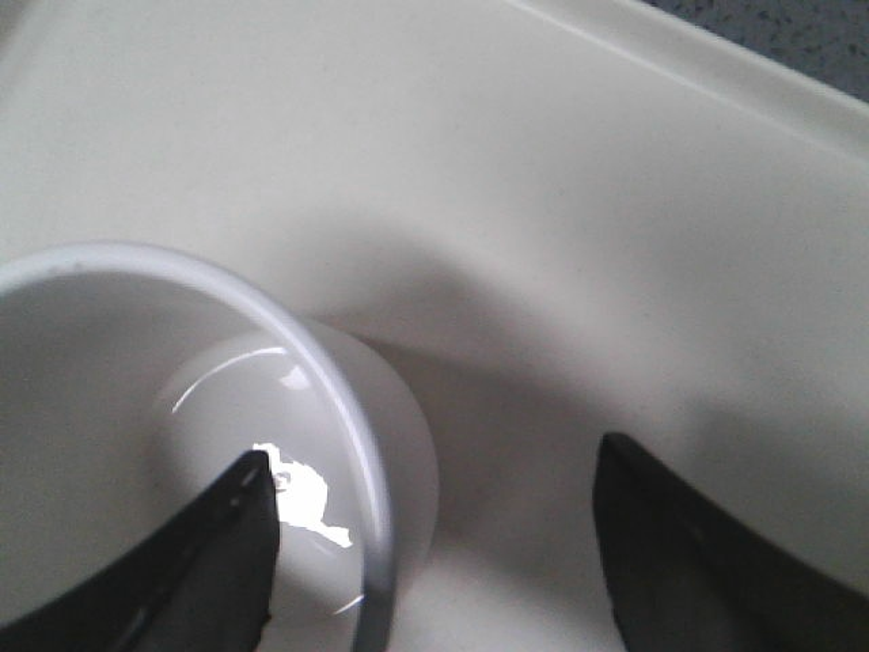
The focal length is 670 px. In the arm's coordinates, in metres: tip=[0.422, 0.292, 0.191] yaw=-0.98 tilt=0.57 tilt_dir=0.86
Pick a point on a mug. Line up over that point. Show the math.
Mug: at (326, 367)
Going straight down, the gripper lands at: (484, 473)
Error right in the picture ≈ -0.014 m
Error up in the picture ≈ 0.020 m
Picture right, in the arm's axes = (cos(yaw), sin(yaw)) = (cos(-0.98), sin(-0.98)) = (0.557, -0.830)
Picture up, in the arm's axes = (-sin(yaw), cos(yaw)) = (0.830, 0.557)
Move = error right × picture right + error up × picture up = -0.014 × (0.557, -0.830) + 0.020 × (0.830, 0.557) = (0.009, 0.023) m
Goal = tip + move = (0.422, 0.292) + (0.009, 0.023) = (0.431, 0.315) m
Distance to move = √(0.009² + 0.023²) = 0.025 m
Lined up already (within 0.02 m)? 0.025 ≥ 0.02, so no
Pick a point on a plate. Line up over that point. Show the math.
Plate: at (542, 165)
Going straight down, the gripper lands at: (484, 473)
Error right in the picture ≈ 0.019 m
Error up in the picture ≈ 0.082 m
Picture right, in the arm's axes = (cos(yaw), sin(yaw)) = (cos(-0.98), sin(-0.98)) = (0.557, -0.830)
Picture up, in the arm's axes = (-sin(yaw), cos(yaw)) = (0.830, 0.557)
Move = error right × picture right + error up × picture up = 0.019 × (0.557, -0.830) + 0.082 × (0.830, 0.557) = (0.079, 0.030) m
Goal = tip + move = (0.422, 0.292) + (0.079, 0.030) = (0.501, 0.322) m
Distance to move = √(0.079² + 0.030²) = 0.085 m
Lined up already (within 0.02 m)? 0.085 ≥ 0.02, so no
